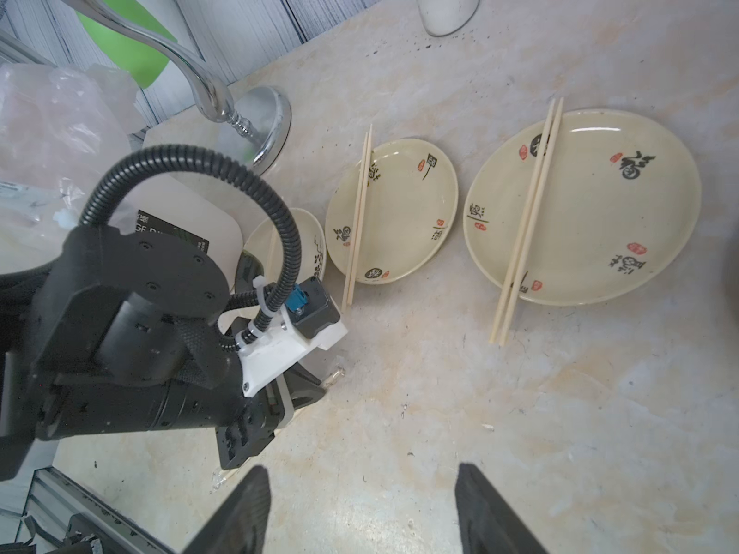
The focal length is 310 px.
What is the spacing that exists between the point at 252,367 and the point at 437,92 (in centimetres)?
32.4

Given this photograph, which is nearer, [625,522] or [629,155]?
[625,522]

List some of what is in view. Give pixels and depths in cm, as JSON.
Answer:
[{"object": "plates", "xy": [588, 206], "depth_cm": 24.6}]

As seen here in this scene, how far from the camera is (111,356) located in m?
0.147

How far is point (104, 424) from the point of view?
16.3 centimetres

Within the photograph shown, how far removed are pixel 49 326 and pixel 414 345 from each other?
243 mm

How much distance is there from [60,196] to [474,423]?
368 millimetres

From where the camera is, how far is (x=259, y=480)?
82 mm

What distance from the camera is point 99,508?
1.471 feet

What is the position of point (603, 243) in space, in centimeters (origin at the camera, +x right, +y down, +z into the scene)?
(17.3, -2.3, 23.4)

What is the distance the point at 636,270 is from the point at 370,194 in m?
0.243

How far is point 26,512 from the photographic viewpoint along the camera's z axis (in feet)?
1.791

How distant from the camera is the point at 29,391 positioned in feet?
0.439

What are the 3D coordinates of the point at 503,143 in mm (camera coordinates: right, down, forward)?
(119, -109, 285)

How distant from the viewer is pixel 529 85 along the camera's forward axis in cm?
30.3

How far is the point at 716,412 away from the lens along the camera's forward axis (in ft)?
0.609

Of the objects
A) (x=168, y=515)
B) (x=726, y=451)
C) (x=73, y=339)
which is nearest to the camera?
(x=73, y=339)

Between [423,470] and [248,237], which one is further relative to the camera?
[248,237]
